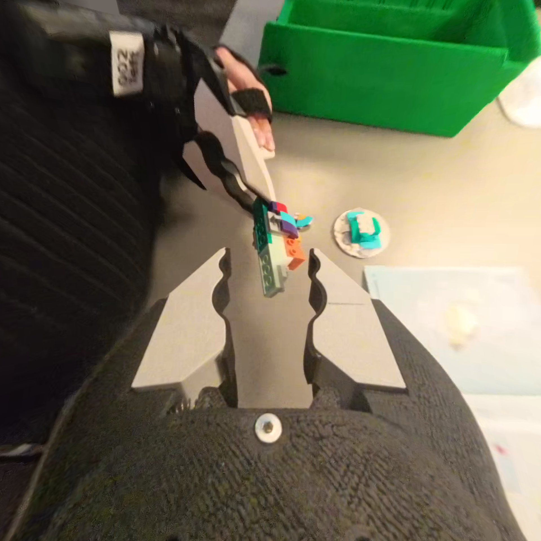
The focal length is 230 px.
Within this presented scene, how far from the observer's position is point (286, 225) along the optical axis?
0.156 m

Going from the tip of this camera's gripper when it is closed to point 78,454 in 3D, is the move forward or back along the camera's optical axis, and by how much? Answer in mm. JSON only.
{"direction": "back", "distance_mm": 104}

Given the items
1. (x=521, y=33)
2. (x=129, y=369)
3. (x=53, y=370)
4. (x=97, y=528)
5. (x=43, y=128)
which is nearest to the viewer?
(x=97, y=528)

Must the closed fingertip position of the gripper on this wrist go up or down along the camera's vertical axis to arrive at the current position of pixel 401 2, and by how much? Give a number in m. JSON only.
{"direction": "up", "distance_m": 0.383}

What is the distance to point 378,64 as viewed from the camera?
9.94 inches

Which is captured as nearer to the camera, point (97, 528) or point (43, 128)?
point (97, 528)

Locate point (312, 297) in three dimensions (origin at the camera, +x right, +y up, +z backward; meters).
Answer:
(0.020, -0.013, -0.108)

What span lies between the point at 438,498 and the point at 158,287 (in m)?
0.261

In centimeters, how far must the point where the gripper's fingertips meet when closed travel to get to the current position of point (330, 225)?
14.8

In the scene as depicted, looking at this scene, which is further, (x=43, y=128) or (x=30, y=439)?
(x=30, y=439)

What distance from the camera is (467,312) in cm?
23.1

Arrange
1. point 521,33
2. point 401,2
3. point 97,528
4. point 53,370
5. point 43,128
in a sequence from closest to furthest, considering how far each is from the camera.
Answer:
point 97,528
point 43,128
point 53,370
point 521,33
point 401,2

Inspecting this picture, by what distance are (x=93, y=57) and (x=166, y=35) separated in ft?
0.177

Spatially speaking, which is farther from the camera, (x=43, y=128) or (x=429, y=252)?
(x=429, y=252)

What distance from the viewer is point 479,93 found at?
0.856 ft

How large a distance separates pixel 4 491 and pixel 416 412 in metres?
0.345

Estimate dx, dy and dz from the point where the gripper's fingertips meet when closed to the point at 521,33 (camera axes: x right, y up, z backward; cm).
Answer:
(27.8, 24.9, -9.8)

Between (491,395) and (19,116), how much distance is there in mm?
411

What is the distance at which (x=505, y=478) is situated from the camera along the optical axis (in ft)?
0.578

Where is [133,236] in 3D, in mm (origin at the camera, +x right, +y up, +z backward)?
(-127, 32, -210)

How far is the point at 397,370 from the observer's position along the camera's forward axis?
66 millimetres

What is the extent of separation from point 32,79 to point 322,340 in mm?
218

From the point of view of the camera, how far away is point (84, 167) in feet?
0.540

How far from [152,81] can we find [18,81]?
88 millimetres

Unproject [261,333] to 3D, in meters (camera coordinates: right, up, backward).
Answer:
(-0.009, -0.065, -0.233)

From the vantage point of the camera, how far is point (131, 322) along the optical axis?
237 millimetres

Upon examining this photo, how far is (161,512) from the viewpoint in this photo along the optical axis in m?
0.039
